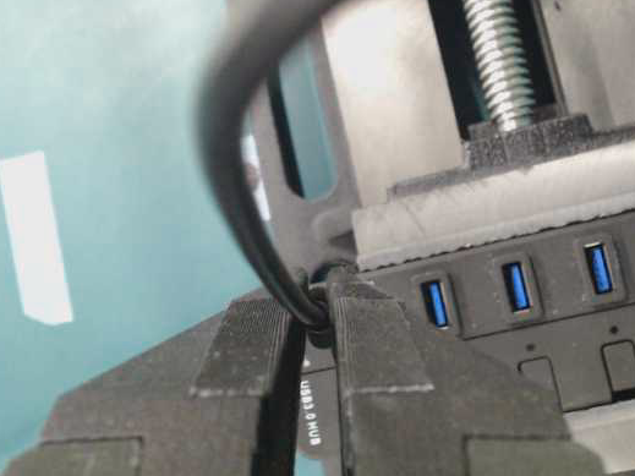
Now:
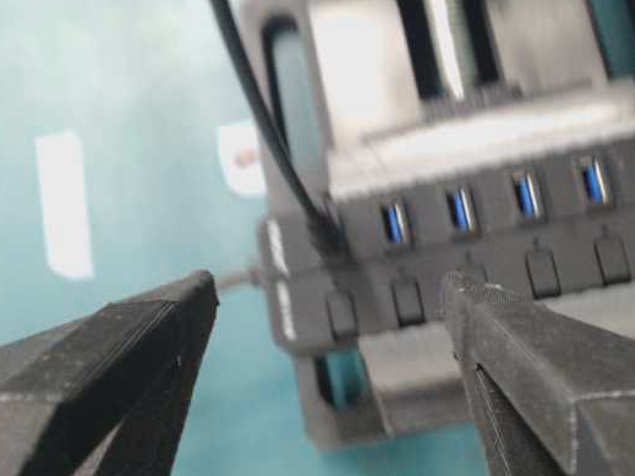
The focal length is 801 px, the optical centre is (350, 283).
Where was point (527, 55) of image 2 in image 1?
[590, 64]
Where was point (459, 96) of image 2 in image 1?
[511, 133]
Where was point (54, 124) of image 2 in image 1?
[13, 138]
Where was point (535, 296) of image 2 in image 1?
[612, 394]
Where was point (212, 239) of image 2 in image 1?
[210, 279]
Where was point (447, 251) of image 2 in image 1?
[504, 341]
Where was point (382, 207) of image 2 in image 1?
[422, 284]
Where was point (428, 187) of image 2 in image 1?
[478, 256]
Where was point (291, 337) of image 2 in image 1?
[318, 445]
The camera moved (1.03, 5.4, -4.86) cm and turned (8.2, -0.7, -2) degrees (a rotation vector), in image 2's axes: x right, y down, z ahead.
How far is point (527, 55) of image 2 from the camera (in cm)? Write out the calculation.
Match in image 1: (590, 64)
Lens distortion: small
Without the rotation = (590, 64) rotated by (-8.2, 0.7, 2) degrees = (599, 191)
Disparity in y = 191 - 55 = 136 px
Pixels from centre = 191 - 283 = -92 px
Depth = (focal length * move down - pixels from centre * move ahead) / disparity = (801 * 5.4 - (-92) * (-4.86)) / 136 = (4325.4 - 447.12) / 136 = 3878.28 / 136 = 28.5 cm
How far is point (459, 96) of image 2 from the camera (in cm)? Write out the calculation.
Match in image 1: (511, 133)
Lens distortion: small
Without the rotation = (511, 133) rotated by (-8.2, 0.7, 2) degrees = (522, 255)
Disparity in y = 255 - 96 = 159 px
Pixels from centre = 255 - 283 = -28 px
Depth = (focal length * move down - pixels from centre * move ahead) / disparity = (801 * 5.4 - (-28) * (-4.86)) / 159 = (4325.4 - 136.08) / 159 = 4189.32 / 159 = 26.3 cm
